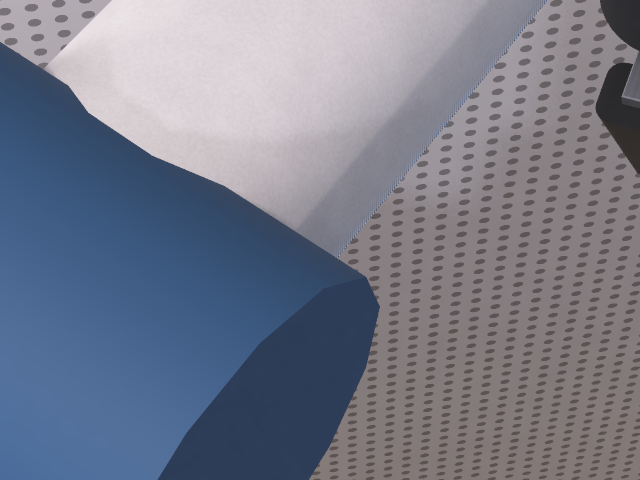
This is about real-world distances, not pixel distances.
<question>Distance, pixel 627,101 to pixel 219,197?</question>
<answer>about 38 cm</answer>
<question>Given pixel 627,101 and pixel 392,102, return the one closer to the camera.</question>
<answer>pixel 392,102</answer>
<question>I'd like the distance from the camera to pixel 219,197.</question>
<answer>about 48 cm</answer>
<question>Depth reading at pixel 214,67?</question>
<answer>about 50 cm</answer>
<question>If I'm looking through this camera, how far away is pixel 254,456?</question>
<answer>about 48 cm</answer>
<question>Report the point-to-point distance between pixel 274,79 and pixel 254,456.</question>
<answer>about 8 cm</answer>
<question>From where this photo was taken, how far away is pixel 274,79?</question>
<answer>about 50 cm</answer>
